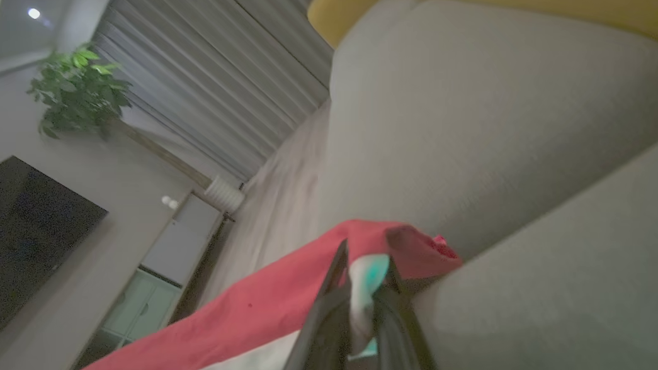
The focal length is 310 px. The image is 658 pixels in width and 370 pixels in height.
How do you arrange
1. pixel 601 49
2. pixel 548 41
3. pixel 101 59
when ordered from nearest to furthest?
pixel 601 49 < pixel 548 41 < pixel 101 59

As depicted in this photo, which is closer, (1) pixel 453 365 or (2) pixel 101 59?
(1) pixel 453 365

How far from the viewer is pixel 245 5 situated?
3.19 metres

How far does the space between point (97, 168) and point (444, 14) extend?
2.99 m

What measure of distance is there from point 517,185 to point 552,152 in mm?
49

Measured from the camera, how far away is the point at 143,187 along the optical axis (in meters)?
2.98

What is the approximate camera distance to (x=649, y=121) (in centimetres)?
28.3

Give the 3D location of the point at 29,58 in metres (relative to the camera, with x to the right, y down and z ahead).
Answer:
(-2.674, -1.127, 3.027)

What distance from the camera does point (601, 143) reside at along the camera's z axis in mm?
299

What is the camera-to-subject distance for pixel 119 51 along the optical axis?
3.36m

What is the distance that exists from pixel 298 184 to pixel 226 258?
34.51 inches

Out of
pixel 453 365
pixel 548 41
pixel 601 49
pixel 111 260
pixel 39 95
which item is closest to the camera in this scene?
pixel 453 365

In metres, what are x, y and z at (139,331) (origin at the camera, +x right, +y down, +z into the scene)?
(-1.167, 0.901, 1.903)

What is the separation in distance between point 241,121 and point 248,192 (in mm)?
841

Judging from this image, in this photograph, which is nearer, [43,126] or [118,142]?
[43,126]

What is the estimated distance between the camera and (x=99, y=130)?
304.6cm

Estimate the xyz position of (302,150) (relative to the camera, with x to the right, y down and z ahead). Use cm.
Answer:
(-22.6, -29.6, 282.1)

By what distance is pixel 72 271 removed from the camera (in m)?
2.13

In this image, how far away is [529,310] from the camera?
0.598 feet

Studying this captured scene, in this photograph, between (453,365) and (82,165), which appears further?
(82,165)

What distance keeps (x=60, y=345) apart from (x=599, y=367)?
252.8cm

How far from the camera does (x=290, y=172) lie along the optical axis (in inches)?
103.97

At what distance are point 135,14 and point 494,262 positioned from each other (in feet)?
12.82
